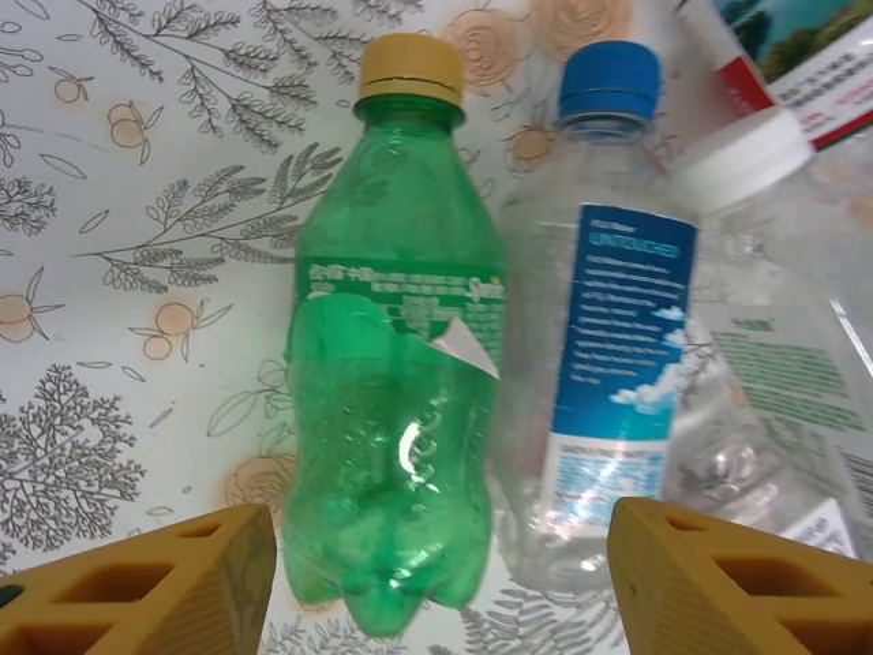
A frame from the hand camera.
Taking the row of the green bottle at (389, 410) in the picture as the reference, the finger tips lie below it.
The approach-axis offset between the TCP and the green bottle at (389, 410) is 4.3 cm.
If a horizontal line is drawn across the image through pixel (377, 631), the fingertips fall above it.
